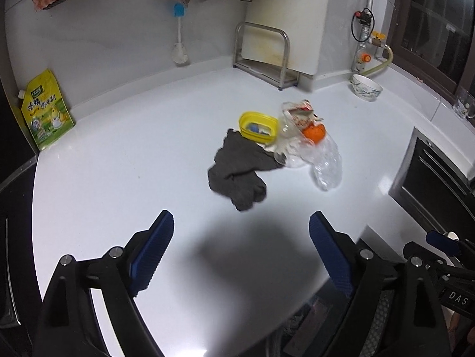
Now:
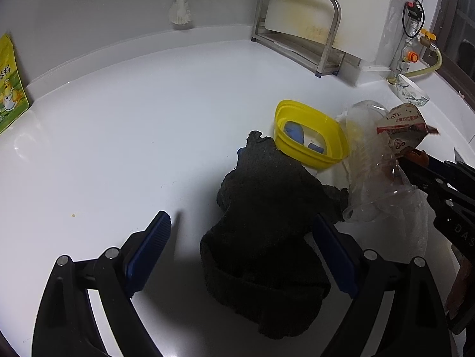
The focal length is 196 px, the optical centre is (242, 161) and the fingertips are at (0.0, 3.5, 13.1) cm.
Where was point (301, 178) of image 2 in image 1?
[254, 147]
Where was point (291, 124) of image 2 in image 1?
[252, 124]
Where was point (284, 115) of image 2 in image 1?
[247, 120]
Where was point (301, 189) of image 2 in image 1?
[253, 151]
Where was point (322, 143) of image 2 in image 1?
[269, 131]
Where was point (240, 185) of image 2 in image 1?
[223, 152]
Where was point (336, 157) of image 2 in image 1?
[274, 135]
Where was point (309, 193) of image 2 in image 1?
[255, 153]
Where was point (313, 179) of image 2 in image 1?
[261, 148]
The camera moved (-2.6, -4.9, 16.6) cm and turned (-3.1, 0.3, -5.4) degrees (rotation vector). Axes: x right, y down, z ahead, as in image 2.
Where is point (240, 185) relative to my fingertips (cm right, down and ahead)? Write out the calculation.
In image 1: (223, 152)
Lens distortion: small
Without the rotation = (223, 152) rotated by (3.1, -0.3, 5.4) degrees = (223, 140)
Disparity in y = 140 - 185 = -45 px
Pixels from centre = 140 - 161 = -21 px
Depth = (focal length * move down - pixels from centre * move ahead) / disparity = (196 * (-4.9) - (-21) * 16.6) / (-45) = (-960.4 - (-348.6)) / (-45) = -611.8 / (-45) = 13.6 cm
Right of the camera = (x - centre x) * depth / focal length = (240 - 242) * 13.6 / 196 = -0.1 cm
Down from the camera = (y - centre y) * depth / focal length = (185 - 161) * 13.6 / 196 = 1.7 cm
From the fingertips = (right, down, depth) - fingertips = (-0.1, 1.7, 13.6) - (0.0, 3.5, 13.1) = (-0.1, -1.8, 0.5) cm
If I closed now, would that point be between the fingertips? maybe
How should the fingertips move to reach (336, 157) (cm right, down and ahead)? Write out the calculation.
In image 1: (274, 135)
Lens distortion: too large to triangulate
Estimated depth ~ 16.2 cm
Right of the camera ~ 8.4 cm
Down from the camera ~ -0.4 cm
From the fingertips = (right, down, depth) - fingertips = (8.4, -0.4, 16.2) - (0.0, 3.5, 13.1) = (8.4, -3.9, 3.1) cm
If I closed now, would that point be between the fingertips? no
